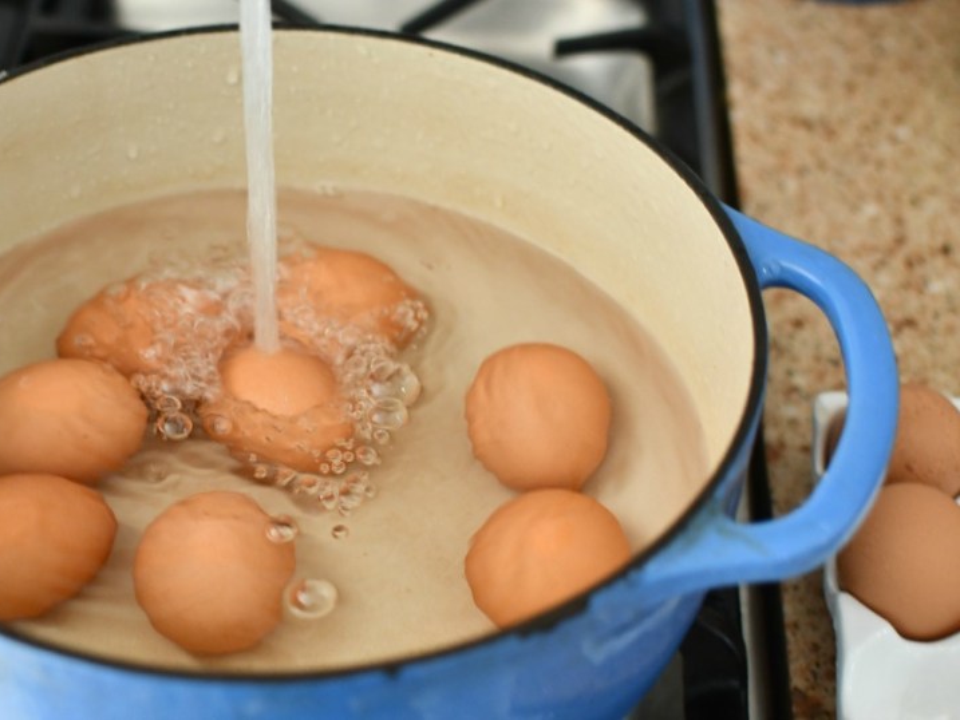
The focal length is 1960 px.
Depth to the pot handle at x=853, y=453, please. (in cm) No need to be exact.

46

Of the point at x=945, y=291 and the point at x=89, y=518, which lies nearer to the camera?

point at x=89, y=518

Work out how far the brown egg at x=10, y=546 is from the camera's viewpoint. (in cm) No need to be exact.

53

